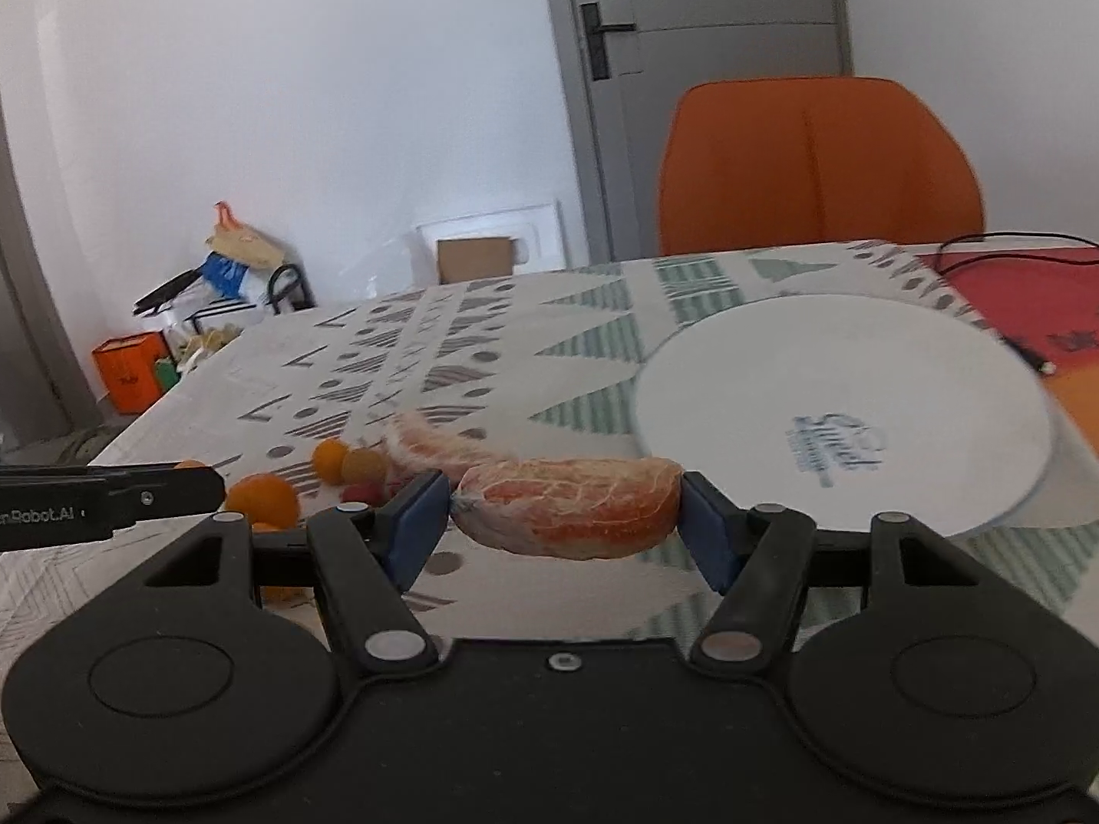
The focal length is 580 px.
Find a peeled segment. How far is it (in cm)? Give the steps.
Location: (580, 510)
Endpoints: (566, 460), (567, 558)
Span in the image = √((567 − 566)² + (558 − 460)²) = 98 px
Actual span ≈ 2.3 cm
Depth = focal length × actual span ÷ span in the image = 580 × 2.3 ÷ 98 = 13.6 cm
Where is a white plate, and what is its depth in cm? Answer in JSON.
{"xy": [845, 410], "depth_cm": 27.5}
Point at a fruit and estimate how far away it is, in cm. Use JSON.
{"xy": [265, 496], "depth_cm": 24.8}
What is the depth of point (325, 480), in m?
0.295
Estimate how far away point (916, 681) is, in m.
0.044
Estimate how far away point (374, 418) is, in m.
0.350
